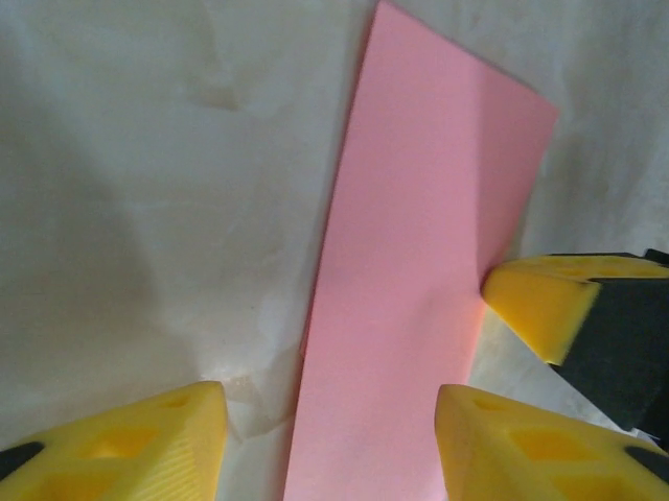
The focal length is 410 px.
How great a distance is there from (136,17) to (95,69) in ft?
0.039

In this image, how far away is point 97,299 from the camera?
0.079m

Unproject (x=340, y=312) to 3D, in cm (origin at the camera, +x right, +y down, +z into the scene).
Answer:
(0.4, 1.7, 12.2)

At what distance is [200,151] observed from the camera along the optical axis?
0.084 metres

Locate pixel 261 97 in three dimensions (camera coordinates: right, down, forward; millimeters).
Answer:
(-14, -34, 90)

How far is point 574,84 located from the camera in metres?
0.179

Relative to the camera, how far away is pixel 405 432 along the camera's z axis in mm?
163

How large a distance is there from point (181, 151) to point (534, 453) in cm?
8.8

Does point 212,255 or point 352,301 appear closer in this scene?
point 212,255

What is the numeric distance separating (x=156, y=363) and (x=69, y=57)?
0.200ft

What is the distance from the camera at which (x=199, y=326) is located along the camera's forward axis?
9.4 centimetres

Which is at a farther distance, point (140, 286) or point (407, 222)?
point (407, 222)

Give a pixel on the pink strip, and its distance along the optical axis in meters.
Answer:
(419,260), 0.140 meters

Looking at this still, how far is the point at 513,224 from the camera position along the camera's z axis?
0.176 m

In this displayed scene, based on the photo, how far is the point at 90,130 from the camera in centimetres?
7.1

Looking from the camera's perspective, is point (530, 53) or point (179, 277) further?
point (530, 53)

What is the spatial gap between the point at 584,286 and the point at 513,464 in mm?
101

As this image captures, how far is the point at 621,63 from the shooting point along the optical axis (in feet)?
0.672
